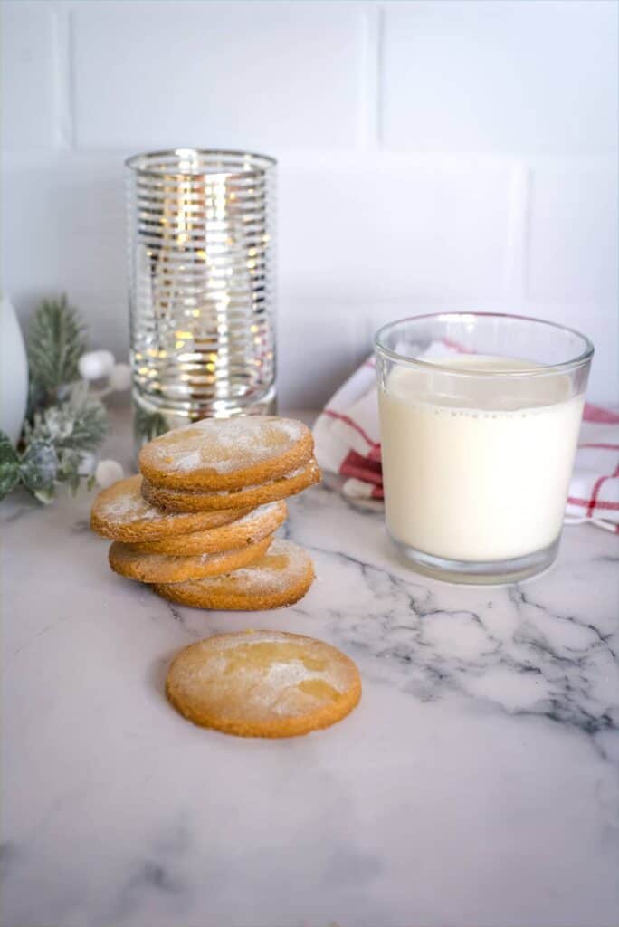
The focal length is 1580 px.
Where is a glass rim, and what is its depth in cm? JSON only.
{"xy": [482, 373], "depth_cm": 58.0}
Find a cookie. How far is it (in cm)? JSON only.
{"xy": [262, 684], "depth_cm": 52.7}
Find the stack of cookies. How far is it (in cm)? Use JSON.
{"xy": [214, 514], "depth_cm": 58.8}
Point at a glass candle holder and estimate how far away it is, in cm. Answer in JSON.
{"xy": [201, 284], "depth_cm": 72.2}
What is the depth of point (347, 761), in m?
0.512
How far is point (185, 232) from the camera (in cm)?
71.1
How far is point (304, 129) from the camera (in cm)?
77.7
